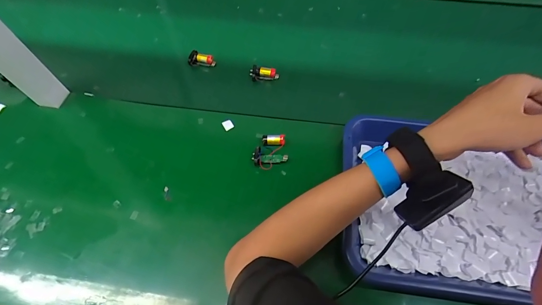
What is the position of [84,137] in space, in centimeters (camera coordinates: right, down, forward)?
(-32.0, -2.6, 47.5)

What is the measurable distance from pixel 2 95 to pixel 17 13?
0.263 metres

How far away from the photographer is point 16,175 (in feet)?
1.415

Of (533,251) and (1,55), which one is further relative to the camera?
(1,55)

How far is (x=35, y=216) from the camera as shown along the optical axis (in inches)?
15.45

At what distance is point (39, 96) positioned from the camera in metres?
0.479

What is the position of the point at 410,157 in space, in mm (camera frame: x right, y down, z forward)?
(129, 5, 255)

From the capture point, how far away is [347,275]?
1.148ft

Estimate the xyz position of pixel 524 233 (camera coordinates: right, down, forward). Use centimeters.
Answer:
(33.0, 10.5, 36.1)

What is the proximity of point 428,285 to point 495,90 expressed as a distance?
22.1 cm

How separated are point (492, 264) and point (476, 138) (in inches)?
8.30

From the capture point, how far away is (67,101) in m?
0.504

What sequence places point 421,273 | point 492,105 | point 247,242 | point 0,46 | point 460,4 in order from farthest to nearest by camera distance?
point 460,4 > point 0,46 > point 421,273 > point 247,242 > point 492,105

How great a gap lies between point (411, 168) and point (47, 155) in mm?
527

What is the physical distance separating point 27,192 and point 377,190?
1.614ft

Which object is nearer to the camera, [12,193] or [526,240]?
[526,240]

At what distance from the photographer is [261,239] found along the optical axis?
290 mm

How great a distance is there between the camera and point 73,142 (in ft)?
1.533

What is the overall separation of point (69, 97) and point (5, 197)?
19.5 cm

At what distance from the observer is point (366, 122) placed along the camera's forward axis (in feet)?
1.467

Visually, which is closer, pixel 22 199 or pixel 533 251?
pixel 533 251

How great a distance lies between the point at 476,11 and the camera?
25.60 inches

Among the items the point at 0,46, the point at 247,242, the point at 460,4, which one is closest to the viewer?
the point at 247,242
